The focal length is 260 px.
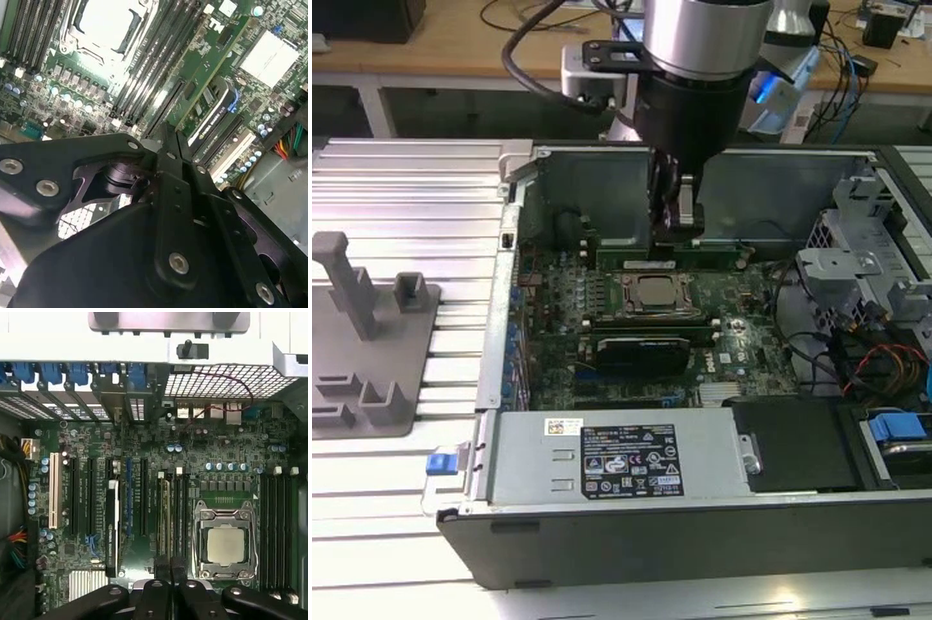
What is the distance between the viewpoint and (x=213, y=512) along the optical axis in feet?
0.978

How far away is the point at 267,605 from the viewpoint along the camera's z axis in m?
0.099

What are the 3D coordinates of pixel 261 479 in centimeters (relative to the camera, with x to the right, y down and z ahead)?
(12.9, 1.6, 30.4)

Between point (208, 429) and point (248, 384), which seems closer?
point (248, 384)

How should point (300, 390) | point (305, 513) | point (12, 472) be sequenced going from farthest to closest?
point (305, 513), point (12, 472), point (300, 390)

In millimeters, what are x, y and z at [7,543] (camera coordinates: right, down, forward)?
(-141, 75, 241)

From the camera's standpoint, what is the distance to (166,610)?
0.299 feet

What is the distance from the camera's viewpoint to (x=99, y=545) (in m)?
0.293

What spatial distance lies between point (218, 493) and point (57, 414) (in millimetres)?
204

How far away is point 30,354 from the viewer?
150 millimetres

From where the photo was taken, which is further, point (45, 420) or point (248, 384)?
point (45, 420)

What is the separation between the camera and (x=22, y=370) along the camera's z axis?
0.178 metres

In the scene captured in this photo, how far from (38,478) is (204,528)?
203 millimetres

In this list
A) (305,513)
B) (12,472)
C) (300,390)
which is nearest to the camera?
(300,390)

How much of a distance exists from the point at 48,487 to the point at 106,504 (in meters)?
0.104

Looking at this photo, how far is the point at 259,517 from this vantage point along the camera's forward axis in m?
0.304

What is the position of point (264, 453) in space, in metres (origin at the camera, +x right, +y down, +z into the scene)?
(0.133, -0.015, 0.308)

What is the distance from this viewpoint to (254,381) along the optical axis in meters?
0.221

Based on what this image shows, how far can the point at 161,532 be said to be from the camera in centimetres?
29.8

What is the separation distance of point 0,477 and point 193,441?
0.693 ft

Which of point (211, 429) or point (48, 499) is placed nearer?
point (48, 499)

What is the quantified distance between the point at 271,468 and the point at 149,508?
149mm

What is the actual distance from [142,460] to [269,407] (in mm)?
157
